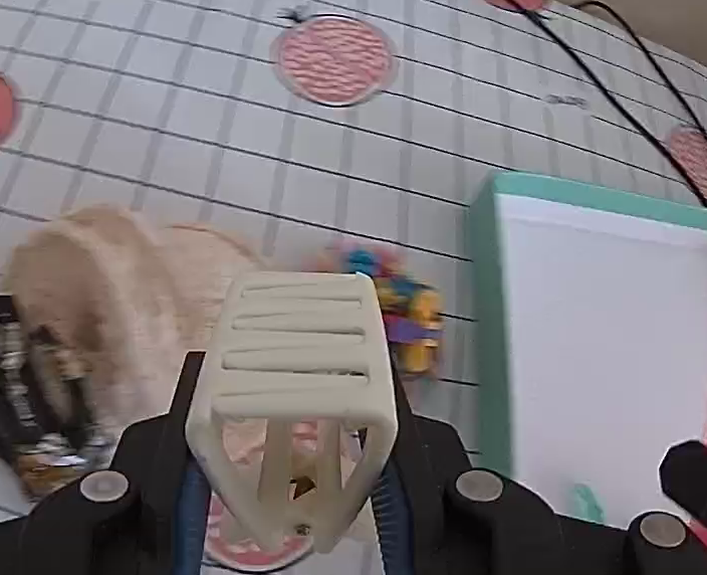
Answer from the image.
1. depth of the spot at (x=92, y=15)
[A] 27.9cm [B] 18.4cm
[A]
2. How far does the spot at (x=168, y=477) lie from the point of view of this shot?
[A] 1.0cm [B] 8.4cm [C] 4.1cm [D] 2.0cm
[B]
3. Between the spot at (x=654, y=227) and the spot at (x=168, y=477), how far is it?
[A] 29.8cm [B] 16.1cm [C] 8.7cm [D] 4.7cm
[A]
